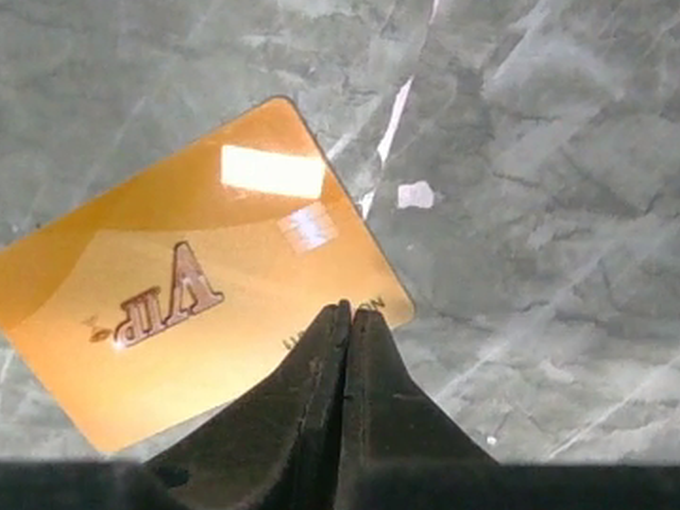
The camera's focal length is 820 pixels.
Which is closer to the camera if you compare pixel [263, 386] and pixel [446, 23]?

Pixel [263, 386].

Give an estimate of the distance between pixel [263, 386] and pixel [446, 23]. (in centimetres)

Roughly 7.7 cm.

Give the depth of pixel [17, 23] relative to the camera. (in centimetres)

Roughly 15.7 cm.

What is the depth value of pixel [152, 104], in centimetres?

Roughly 16.0 cm.

Depth of pixel [59, 308] from the viewer, in centimetres?

Roughly 18.3 cm.

Give me the depth of pixel [665, 259]. (in centimetres)

Roughly 15.9 cm.

So how far away from us is pixel [524, 335] in this picture, in centimetres?

Roughly 17.1 cm.

